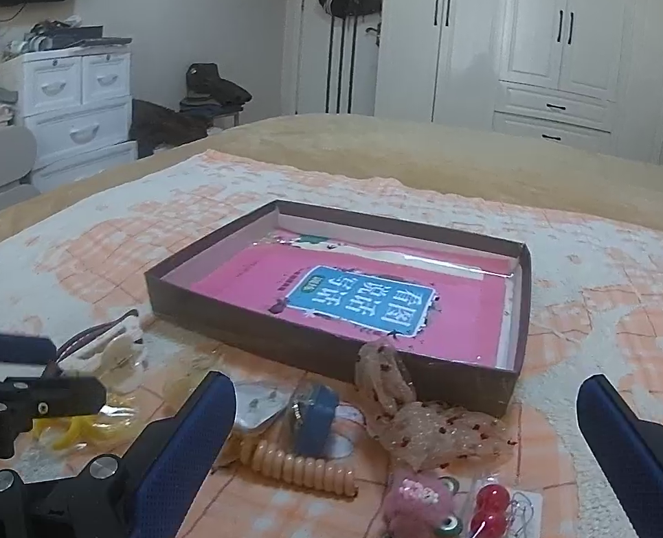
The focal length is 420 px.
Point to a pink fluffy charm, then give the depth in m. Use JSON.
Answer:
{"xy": [419, 508], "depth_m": 0.164}

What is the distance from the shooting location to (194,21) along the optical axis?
7.213 ft

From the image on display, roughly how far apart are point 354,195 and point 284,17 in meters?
3.231

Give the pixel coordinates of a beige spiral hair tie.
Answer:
(301, 468)

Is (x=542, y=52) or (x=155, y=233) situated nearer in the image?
(x=155, y=233)

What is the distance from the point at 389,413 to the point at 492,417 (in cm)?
7.8

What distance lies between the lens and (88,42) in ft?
4.121

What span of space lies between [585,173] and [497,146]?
1.081 feet

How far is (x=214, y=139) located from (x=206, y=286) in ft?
2.736

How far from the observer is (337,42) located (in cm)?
308.4

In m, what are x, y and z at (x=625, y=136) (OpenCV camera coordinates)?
(1.857, -0.867, 2.134)

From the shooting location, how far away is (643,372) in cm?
26.4

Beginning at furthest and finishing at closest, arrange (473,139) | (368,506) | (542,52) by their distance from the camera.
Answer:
(542,52) → (473,139) → (368,506)

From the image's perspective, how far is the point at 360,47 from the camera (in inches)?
118.93

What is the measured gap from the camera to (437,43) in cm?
237.6

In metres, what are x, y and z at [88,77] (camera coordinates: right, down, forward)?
(-0.982, -0.718, 1.326)

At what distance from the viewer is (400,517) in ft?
0.538

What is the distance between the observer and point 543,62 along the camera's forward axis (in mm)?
2172

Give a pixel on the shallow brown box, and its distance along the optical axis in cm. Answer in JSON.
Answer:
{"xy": [335, 353], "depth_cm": 27.5}
